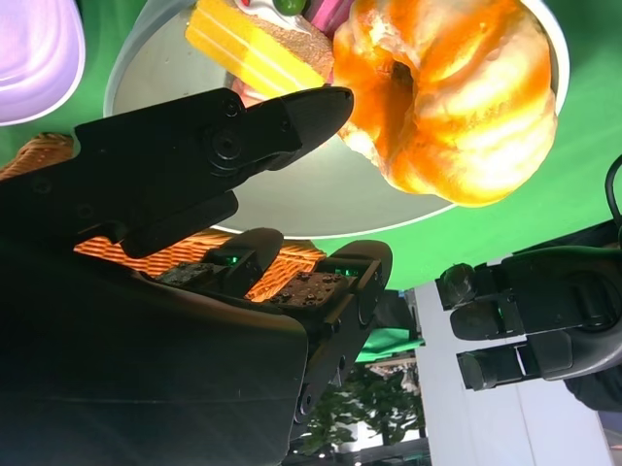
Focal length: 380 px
distance from camera to pixel column 318, row 169 (centimeters): 28.6
distance from pixel column 527, row 436 to pixel column 274, row 133 (centimeters): 265.2
larger camera distance pixel column 398, row 233 or pixel column 27, row 146: pixel column 398, row 233
pixel column 527, row 436 depth (centimeters): 212.5
